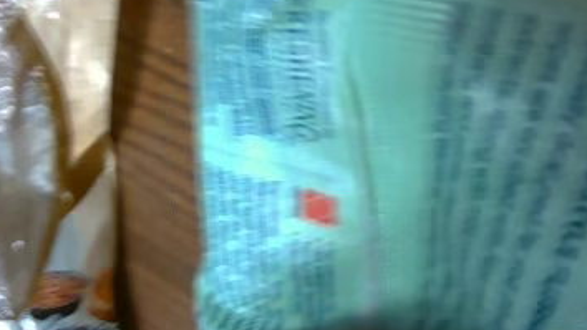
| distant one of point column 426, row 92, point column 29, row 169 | point column 29, row 169 |
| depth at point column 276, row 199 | 8.8 cm |
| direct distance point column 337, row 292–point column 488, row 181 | 2.9 cm |
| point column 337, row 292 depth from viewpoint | 8.6 cm |
